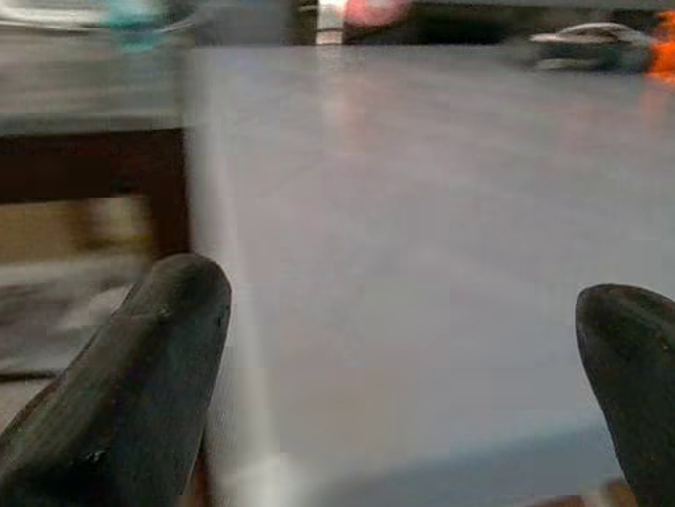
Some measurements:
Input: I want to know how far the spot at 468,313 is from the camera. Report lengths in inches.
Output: It's about 9.6 inches away.
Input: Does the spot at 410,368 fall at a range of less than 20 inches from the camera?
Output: Yes
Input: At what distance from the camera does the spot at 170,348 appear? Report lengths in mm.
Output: Somewhere near 74 millimetres.
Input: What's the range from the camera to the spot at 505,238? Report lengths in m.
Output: 0.309 metres.
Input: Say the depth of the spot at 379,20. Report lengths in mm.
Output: 814 millimetres or so.
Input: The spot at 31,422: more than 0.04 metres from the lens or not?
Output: Yes
